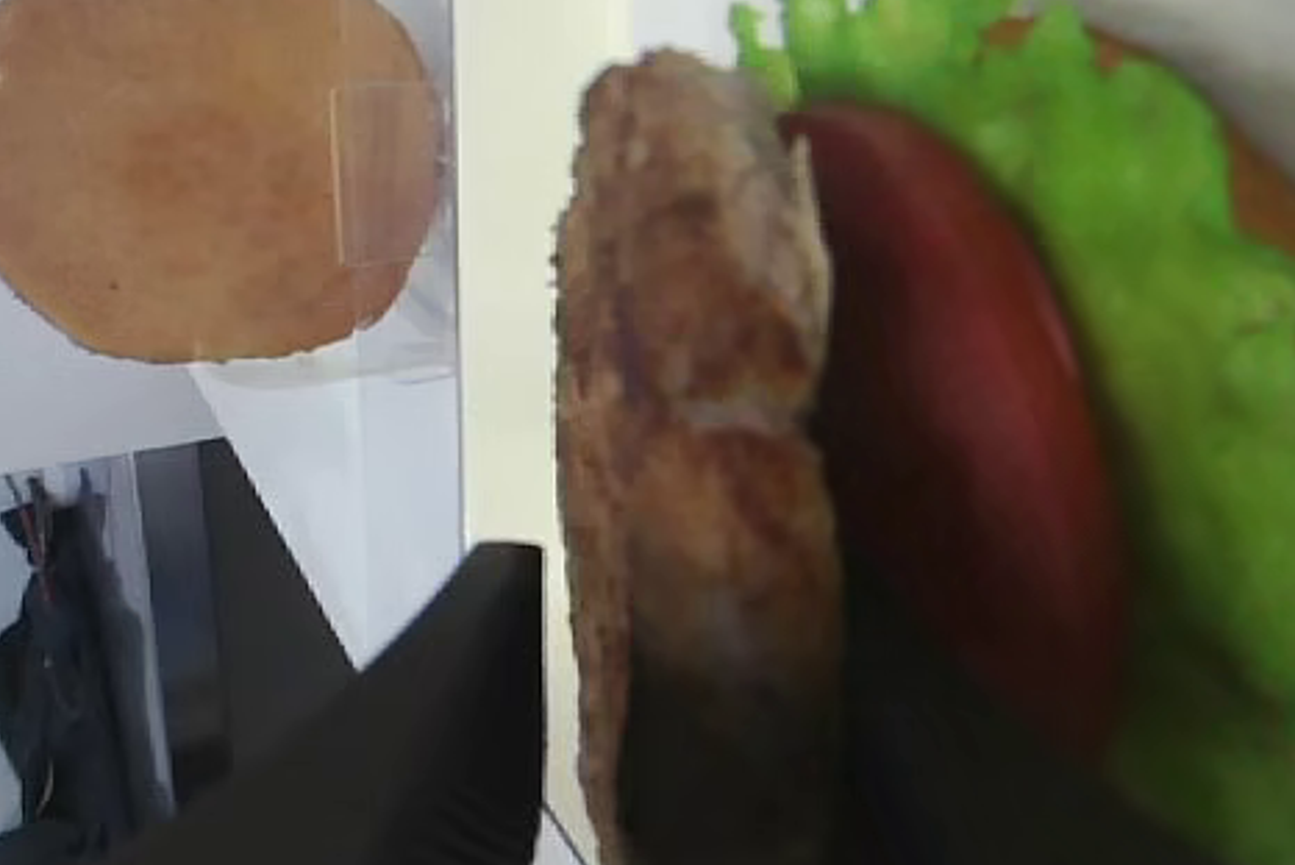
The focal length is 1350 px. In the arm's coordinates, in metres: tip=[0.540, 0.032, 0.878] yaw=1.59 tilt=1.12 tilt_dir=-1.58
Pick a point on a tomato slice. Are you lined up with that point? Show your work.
Tomato slice: at (960, 426)
Where the gripper would land if lowered straight down: (1105, 507)
Error right in the picture ~ 0.012 m (measured in the arm's xy plane; from this camera angle, the point appears left of the landing spot)
Error up in the picture ~ 0.020 m
Picture right, in the arm's axes = (cos(yaw), sin(yaw)) = (cos(1.59), sin(1.59)) = (-0.019, 1.000)
Picture up, in the arm's axes = (-sin(yaw), cos(yaw)) = (-1.000, -0.019)
Move = error right * picture right + error up * picture up = 0.012 * (-0.019, 1.000) + 0.020 * (-1.000, -0.019) = (-0.020, 0.012) m
Goal = tip + move = (0.540, 0.032) + (-0.020, 0.012) = (0.520, 0.044) m
Distance to move = sqrt((-0.020)**2 + 0.012**2) = 0.023 m
Lined up (within 0.02 m)? 0.023 >= 0.02, so no
